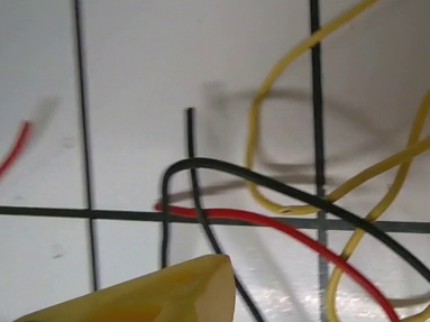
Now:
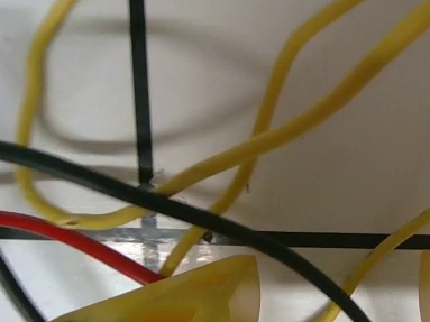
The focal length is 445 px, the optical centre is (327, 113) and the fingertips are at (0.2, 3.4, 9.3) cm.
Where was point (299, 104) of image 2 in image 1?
out of view
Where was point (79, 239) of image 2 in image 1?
[282, 223]
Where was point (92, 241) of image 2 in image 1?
[288, 227]
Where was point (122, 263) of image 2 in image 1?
[307, 241]
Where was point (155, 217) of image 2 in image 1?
[324, 211]
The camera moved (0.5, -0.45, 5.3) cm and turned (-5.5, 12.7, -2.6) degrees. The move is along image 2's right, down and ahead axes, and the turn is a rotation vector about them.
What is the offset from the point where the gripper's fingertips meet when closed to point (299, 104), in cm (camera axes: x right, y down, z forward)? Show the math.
In image 1: out of view, so can't triangulate
Estimated depth ≈ 10.3 cm
Right of the camera = (x − centre x) × depth / focal length = (299 − 327) × 10.3 / 445 = -0.6 cm
Down from the camera = (y − centre y) × depth / focal length = (104 − 113) × 10.3 / 445 = -0.2 cm
From the fingertips = (right, down, depth) − fingertips = (-0.6, -0.2, 10.3) − (0.2, 3.4, 9.3) = (-0.8, -3.6, 1.0) cm
Between the fingers? no
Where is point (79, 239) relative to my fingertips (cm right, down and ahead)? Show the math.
In image 1: (282, 223)
Lens distortion: small
Corrected for the turn = (282, 223) rotated by (5.5, -12.7, 2.6) degrees = (176, 178)
Disparity in x = 176 − 79 = 97 px
Pixels from centre = 176 − 327 = -151 px
Depth = (focal length × move right − pixels from centre × move ahead) / disparity = (445 × 0.5 − (-151) × 5.3) / 97 = (222.5 − (-800.3)) / 97 = 1022.8 / 97 = 10.5 cm
Right of the camera = (x − centre x) × depth / focal length = (79 − 327) × 10.5 / 445 = -5.9 cm
Down from the camera = (y − centre y) × depth / focal length = (239 − 113) × 10.5 / 445 = 3.0 cm
From the fingertips = (right, down, depth) − fingertips = (-5.9, 3.0, 10.5) − (0.2, 3.4, 9.3) = (-6.1, -0.4, 1.2) cm
Between the fingers? no
